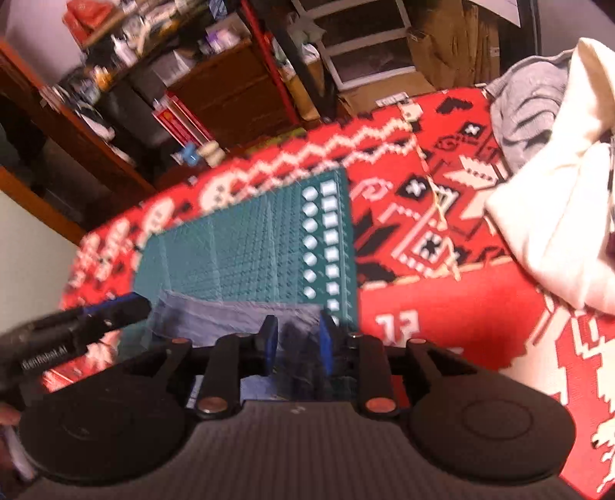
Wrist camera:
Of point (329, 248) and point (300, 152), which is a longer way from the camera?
point (300, 152)
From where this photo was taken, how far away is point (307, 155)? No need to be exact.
30 cm
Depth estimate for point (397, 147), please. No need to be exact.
25 cm
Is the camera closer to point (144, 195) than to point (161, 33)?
no
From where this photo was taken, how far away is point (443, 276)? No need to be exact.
17 cm
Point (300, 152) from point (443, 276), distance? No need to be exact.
21 cm
